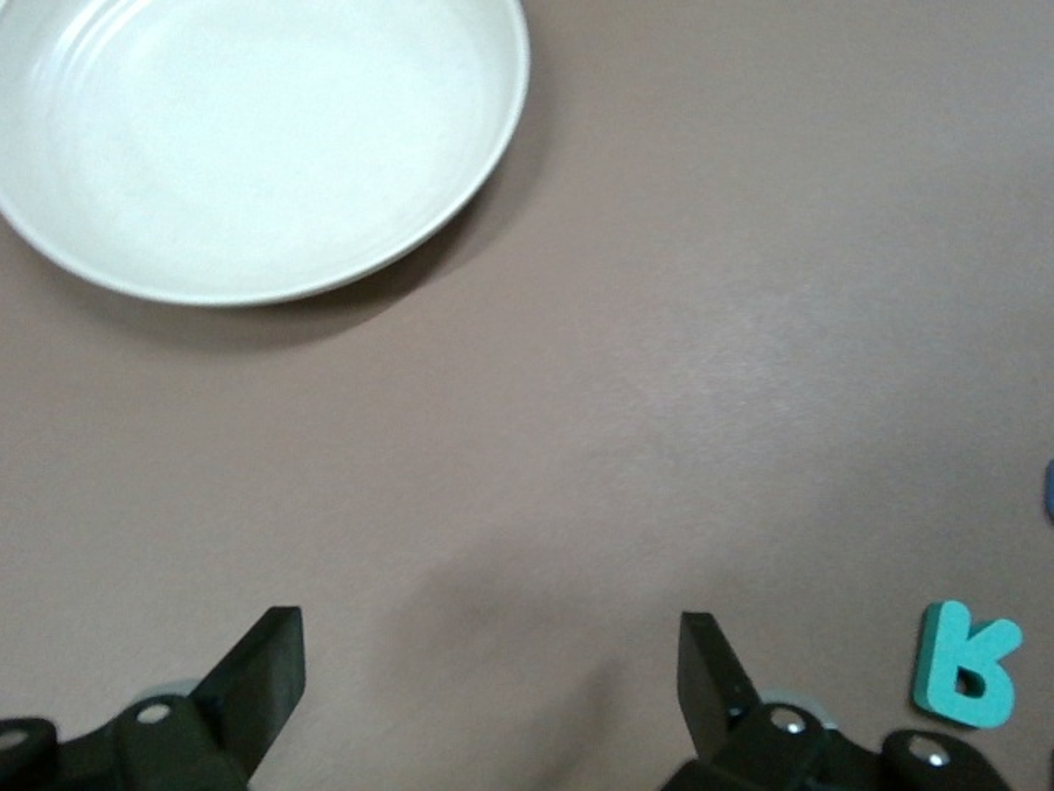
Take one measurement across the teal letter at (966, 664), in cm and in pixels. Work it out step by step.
Real span ≈ 2.5 cm
Opposite edges: (920, 657), (1004, 670)
Apparent span = √((1004 - 920)² + (670 - 657)²) = 85 px
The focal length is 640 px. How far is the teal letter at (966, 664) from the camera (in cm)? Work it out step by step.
Depth = focal length · real span / apparent span = 640 · 2.5 / 85 = 18.8 cm
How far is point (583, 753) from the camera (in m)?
0.19
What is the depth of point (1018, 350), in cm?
23.7
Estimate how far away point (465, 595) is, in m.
0.20
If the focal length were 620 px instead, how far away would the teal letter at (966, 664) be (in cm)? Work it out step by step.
Depth = focal length · real span / apparent span = 620 · 2.5 / 85 = 18.2 cm
